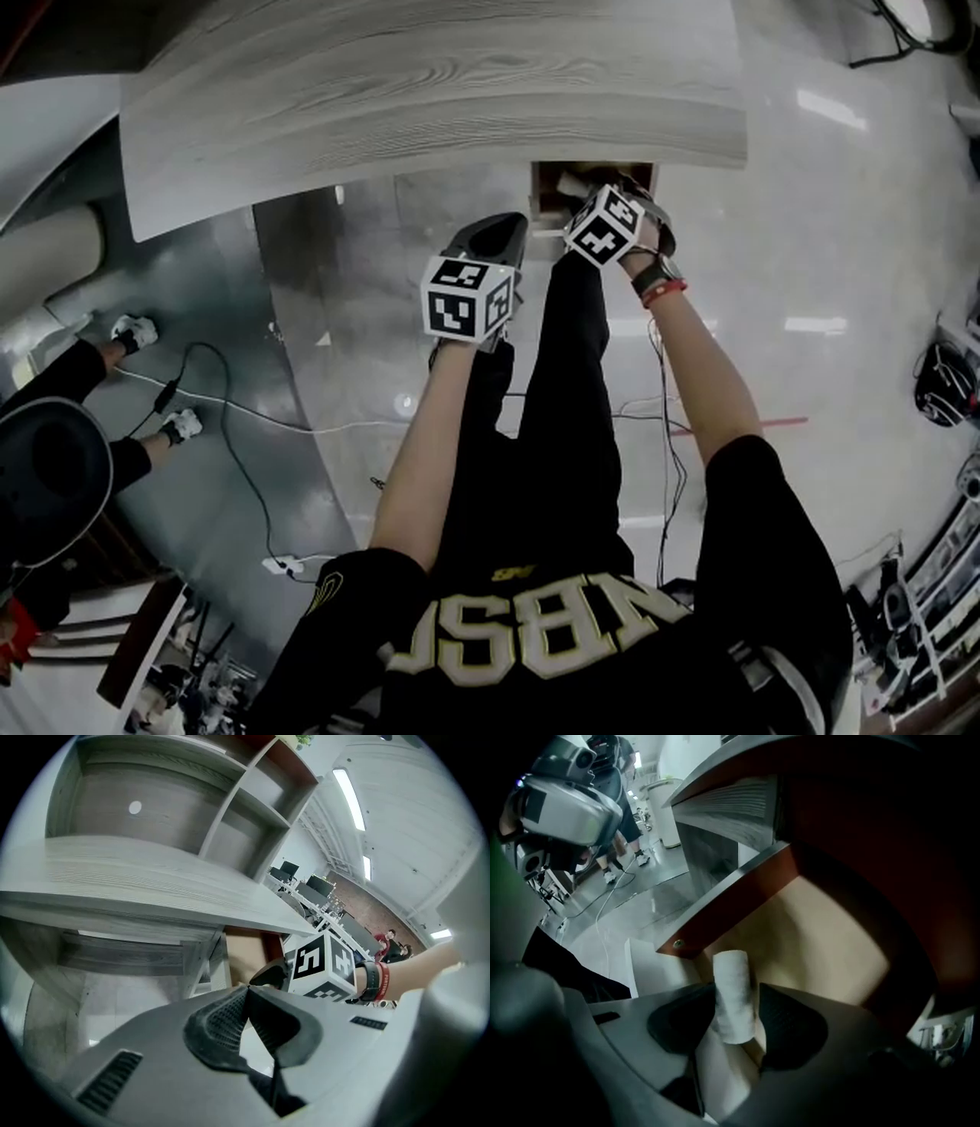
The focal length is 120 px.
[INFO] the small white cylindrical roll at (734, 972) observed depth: 9cm
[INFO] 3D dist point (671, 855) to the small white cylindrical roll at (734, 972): 139cm
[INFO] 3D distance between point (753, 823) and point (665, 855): 133cm
